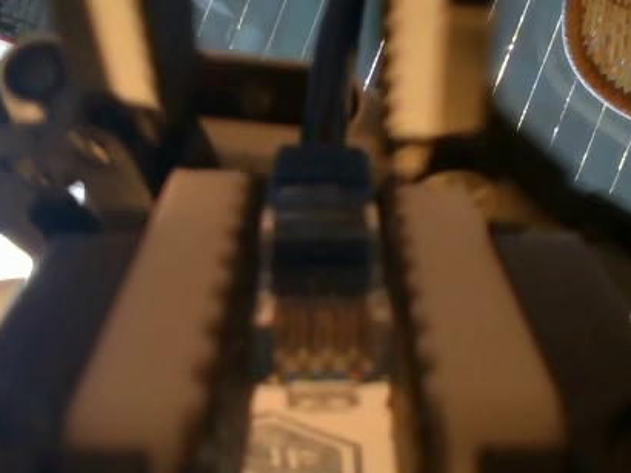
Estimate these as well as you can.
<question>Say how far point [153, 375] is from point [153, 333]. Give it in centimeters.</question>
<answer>That's roughly 0.6 centimeters.</answer>
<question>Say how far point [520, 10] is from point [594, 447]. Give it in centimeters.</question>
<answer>That's roughly 271.4 centimeters.</answer>
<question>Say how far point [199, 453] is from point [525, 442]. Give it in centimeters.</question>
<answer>That's roughly 2.6 centimeters.</answer>
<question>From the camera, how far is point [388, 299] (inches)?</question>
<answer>Point [388, 299] sits about 4.0 inches away.</answer>
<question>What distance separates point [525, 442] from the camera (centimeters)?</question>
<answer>About 7.5 centimeters.</answer>
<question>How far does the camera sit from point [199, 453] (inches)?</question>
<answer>Looks like 2.9 inches.</answer>
